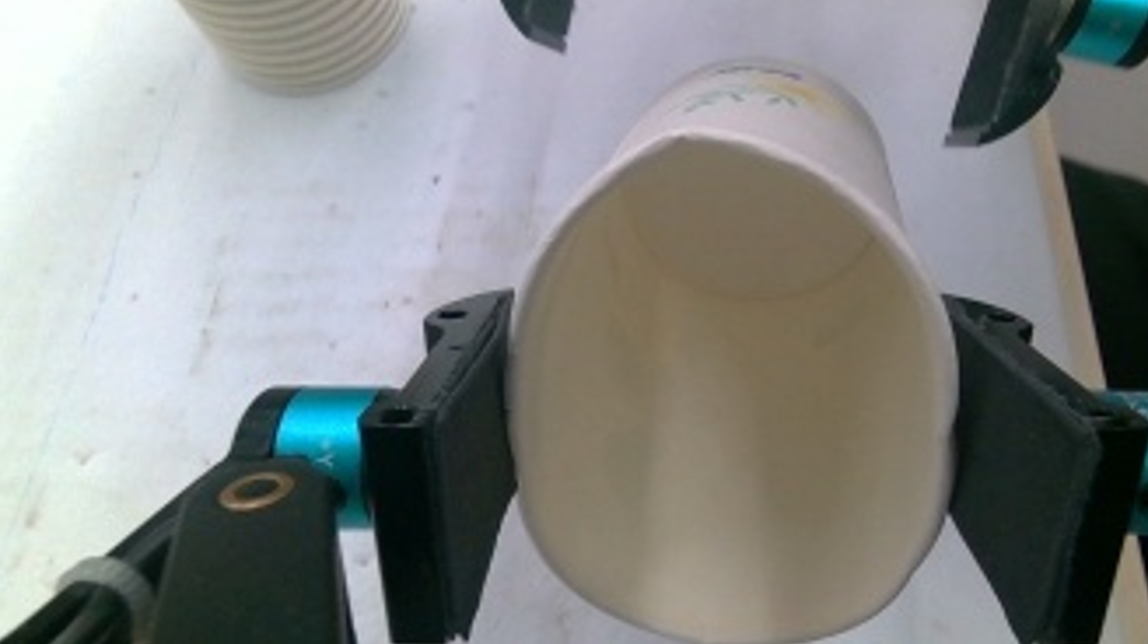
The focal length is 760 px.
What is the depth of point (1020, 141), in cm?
25.5
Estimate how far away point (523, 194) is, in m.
0.253
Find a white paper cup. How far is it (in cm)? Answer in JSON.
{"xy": [736, 348], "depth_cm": 15.1}
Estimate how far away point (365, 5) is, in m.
0.261
